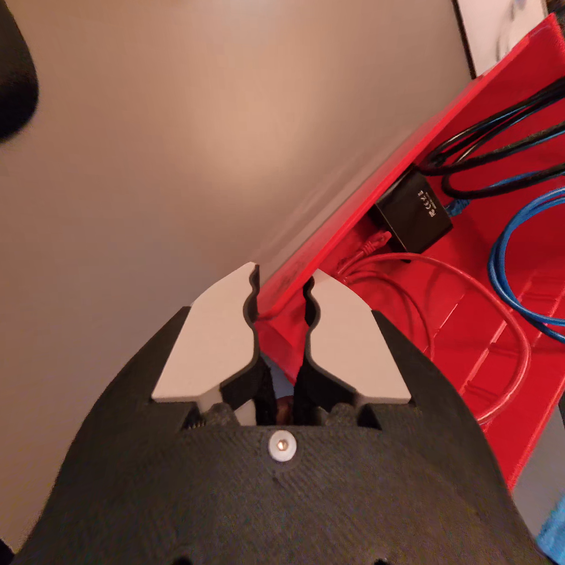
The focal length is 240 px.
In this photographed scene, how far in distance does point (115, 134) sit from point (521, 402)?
14.34 inches

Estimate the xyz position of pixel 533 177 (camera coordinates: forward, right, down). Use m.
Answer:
(0.133, 0.141, -0.059)

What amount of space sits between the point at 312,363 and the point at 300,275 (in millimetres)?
46

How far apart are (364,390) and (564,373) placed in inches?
9.18

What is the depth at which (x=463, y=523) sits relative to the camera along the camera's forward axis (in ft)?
0.132

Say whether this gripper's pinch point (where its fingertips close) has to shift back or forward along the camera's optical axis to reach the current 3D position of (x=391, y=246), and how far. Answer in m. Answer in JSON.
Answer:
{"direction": "forward", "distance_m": 0.083}

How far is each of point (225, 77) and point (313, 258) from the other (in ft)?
0.588

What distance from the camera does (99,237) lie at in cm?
16.3

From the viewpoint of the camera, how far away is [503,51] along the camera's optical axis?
11.37 inches

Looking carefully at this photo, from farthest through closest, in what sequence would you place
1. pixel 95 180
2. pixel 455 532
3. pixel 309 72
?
pixel 309 72 → pixel 95 180 → pixel 455 532

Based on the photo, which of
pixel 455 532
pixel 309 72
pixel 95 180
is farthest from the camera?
pixel 309 72

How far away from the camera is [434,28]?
260 millimetres

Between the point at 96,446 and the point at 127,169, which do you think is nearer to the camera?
the point at 96,446

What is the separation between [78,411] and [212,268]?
0.133 metres

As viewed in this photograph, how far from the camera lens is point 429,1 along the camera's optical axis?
25.6cm

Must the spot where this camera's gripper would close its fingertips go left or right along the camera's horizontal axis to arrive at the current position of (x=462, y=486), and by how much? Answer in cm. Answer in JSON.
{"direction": "right", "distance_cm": 3.6}

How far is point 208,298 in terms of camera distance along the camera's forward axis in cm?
9.9

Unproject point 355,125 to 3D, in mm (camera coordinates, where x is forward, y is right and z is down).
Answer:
(230, 71, -153)

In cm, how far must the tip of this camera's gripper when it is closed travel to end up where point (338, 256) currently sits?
9.2

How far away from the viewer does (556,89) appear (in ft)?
0.469

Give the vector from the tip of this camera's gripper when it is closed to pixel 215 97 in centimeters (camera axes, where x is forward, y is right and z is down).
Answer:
(4.1, -5.2, -13.7)

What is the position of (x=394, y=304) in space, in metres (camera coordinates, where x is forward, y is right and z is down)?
(0.247, 0.117, 0.023)

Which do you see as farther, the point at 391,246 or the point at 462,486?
the point at 391,246

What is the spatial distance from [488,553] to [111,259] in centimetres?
20.8

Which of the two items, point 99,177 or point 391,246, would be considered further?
point 391,246

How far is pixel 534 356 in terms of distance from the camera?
20.3 centimetres

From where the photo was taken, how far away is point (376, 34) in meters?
0.234
